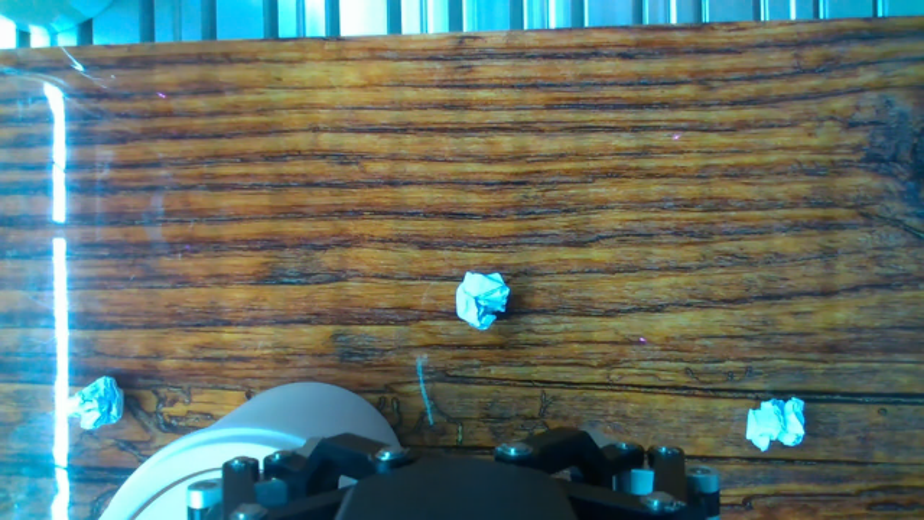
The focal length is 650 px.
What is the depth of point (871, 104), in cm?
42.8
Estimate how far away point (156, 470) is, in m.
0.28
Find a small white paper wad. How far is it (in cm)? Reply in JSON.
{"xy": [482, 291], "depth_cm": 39.9}
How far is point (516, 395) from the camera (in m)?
0.42
